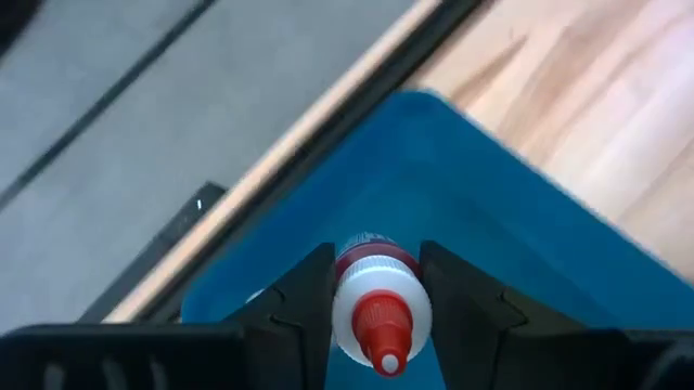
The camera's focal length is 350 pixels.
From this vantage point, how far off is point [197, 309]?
18.8 cm
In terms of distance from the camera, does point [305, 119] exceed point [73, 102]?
no
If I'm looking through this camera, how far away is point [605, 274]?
17.9 cm
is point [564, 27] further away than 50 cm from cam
no
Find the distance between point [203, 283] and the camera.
18.5 cm
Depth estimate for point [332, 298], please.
9.0 cm
